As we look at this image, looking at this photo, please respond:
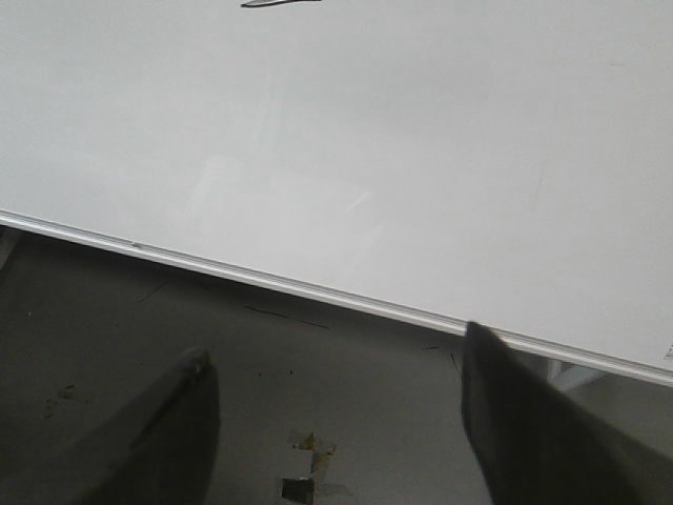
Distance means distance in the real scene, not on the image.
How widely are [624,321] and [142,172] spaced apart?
44.3 cm

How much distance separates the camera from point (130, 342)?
1.180 metres

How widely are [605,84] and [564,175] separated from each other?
0.226 feet

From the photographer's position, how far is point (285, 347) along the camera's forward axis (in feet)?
3.849

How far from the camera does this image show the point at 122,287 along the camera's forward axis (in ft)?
4.060

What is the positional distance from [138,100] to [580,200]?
14.36 inches

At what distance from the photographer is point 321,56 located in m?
0.384

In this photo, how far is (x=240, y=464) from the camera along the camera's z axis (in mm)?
1064

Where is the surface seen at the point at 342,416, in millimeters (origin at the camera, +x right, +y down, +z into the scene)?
(19, 373, 1106)

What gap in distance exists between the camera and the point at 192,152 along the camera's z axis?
17.76 inches

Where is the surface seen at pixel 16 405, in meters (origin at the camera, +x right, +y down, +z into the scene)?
(-0.681, 0.354, 1.122)

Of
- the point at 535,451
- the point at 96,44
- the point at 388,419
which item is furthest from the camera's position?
the point at 388,419

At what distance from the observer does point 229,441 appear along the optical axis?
1.084 m

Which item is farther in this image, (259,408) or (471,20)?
(259,408)

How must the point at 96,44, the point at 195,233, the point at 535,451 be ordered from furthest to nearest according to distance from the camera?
1. the point at 195,233
2. the point at 96,44
3. the point at 535,451

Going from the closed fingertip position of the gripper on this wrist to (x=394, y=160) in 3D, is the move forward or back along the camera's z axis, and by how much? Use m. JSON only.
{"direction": "forward", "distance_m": 0.297}

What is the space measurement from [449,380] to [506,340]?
70.3cm

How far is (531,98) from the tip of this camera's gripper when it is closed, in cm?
31.5

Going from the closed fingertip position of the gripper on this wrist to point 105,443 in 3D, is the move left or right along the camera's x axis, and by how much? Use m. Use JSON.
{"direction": "left", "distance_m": 0.036}

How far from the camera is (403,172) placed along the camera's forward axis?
1.369ft

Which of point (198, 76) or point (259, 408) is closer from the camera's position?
point (198, 76)

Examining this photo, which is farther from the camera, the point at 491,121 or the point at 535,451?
the point at 491,121

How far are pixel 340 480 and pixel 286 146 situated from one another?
0.836 meters

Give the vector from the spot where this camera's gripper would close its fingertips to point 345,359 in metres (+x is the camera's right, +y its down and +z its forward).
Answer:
(0.024, 0.234, 1.046)

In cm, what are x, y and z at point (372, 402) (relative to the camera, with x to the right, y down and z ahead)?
(8.5, 34.9, 111.9)

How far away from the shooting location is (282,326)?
1196 mm

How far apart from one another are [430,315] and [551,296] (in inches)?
4.17
